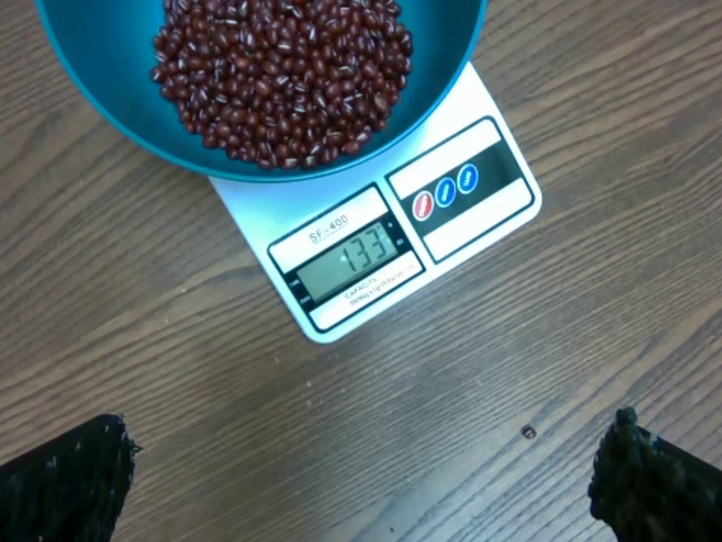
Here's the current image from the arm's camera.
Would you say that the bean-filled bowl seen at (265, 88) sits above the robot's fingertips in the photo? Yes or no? Yes.
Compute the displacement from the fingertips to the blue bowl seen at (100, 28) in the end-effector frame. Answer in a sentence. To touch the blue bowl seen at (100, 28), the robot must shift its gripper 11.4 cm left, 7.4 cm up and 15.8 cm forward.
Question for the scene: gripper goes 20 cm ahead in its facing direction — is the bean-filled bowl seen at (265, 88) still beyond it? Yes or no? no
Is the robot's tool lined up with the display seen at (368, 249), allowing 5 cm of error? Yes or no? yes
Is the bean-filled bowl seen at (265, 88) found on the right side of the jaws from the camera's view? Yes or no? no
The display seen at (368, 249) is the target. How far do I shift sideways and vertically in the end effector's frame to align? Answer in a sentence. The alignment correction needed for the display seen at (368, 249) in the gripper frame is 0.2 cm left and 3.4 cm down.
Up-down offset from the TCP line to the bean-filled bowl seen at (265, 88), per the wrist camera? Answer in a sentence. According to the wrist camera, the bean-filled bowl seen at (265, 88) sits relative to the claw's center line at 4.9 cm up.
